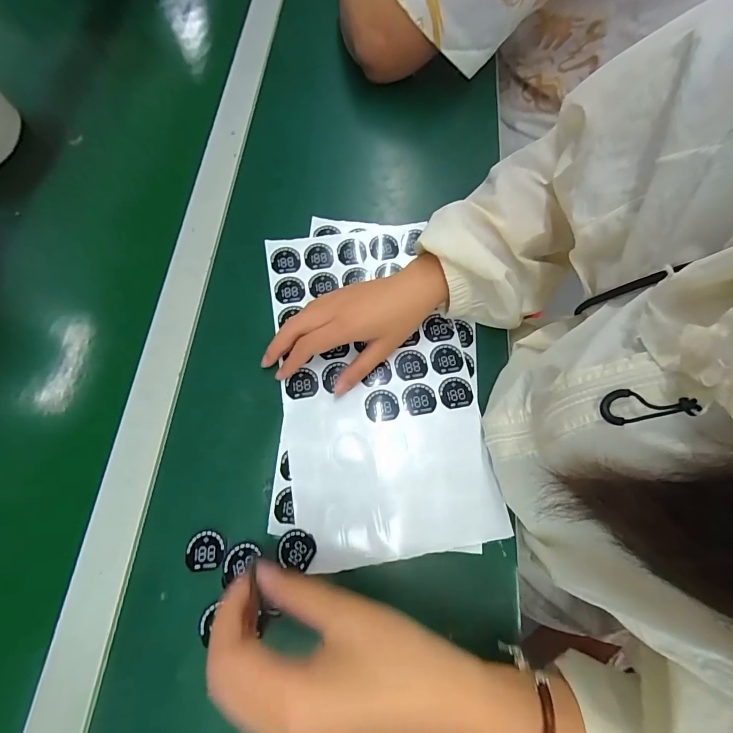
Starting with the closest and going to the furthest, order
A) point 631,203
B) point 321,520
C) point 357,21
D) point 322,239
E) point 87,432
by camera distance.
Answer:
point 631,203 < point 321,520 < point 322,239 < point 357,21 < point 87,432

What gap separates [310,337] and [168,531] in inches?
8.19

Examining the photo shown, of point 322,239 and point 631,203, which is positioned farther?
point 322,239

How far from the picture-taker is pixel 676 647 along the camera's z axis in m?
0.174

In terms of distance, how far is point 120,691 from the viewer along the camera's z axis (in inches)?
10.50

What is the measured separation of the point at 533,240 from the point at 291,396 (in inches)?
10.04

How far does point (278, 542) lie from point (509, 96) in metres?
0.694

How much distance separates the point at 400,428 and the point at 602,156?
247 mm

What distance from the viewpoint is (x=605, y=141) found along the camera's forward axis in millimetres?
254

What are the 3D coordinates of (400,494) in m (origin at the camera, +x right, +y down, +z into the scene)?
(0.028, 0.105, 0.310)

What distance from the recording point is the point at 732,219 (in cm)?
18.5

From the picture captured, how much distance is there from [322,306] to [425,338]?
0.331 ft

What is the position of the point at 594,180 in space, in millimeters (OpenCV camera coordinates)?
(159, -129, 263)

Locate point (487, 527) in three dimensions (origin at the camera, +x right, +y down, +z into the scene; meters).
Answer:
(0.096, 0.128, 0.301)

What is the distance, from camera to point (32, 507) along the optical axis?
620 millimetres

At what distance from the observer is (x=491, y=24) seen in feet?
1.313

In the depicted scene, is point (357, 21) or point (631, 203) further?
point (357, 21)

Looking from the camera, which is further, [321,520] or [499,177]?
[499,177]

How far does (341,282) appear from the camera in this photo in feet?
1.249

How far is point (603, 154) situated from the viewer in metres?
0.255

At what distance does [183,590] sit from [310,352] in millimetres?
213

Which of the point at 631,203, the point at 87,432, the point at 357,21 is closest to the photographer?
the point at 631,203

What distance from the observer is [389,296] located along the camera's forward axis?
326 millimetres
